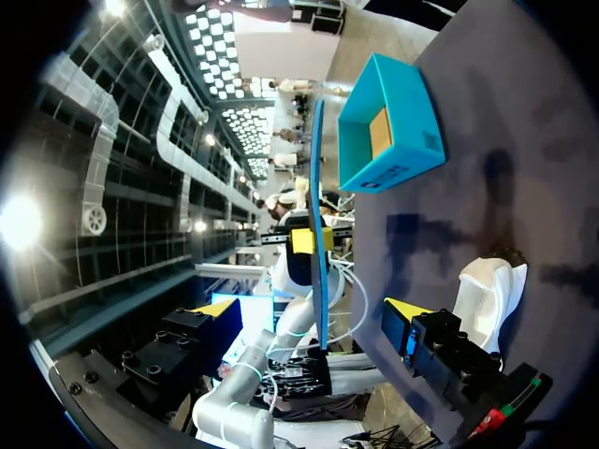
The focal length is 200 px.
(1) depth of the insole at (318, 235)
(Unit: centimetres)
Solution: 18.7
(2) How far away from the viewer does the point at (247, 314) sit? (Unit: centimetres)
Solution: 177.6
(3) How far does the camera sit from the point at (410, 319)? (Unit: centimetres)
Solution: 7.7
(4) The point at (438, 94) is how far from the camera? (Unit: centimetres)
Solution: 30.9
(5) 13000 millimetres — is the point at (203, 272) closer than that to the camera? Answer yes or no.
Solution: yes
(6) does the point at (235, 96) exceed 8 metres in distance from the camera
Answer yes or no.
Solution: no
